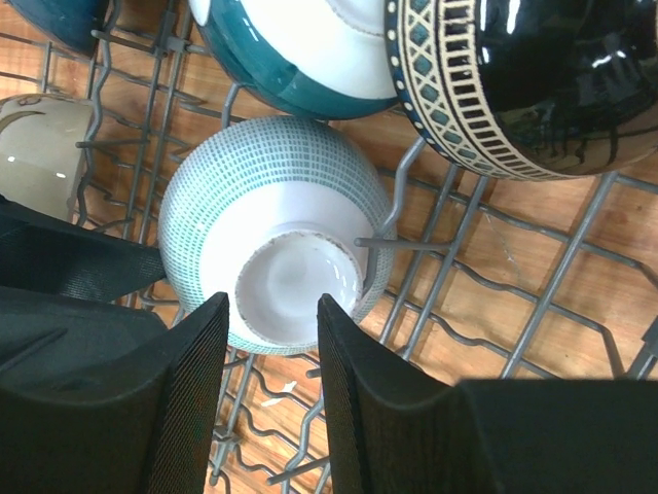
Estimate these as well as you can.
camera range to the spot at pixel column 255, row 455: 29.2 centimetres
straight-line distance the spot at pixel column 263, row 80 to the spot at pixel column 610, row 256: 15.2 centimetres
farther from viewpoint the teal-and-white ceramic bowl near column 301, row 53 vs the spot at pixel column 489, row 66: the teal-and-white ceramic bowl near column 301, row 53
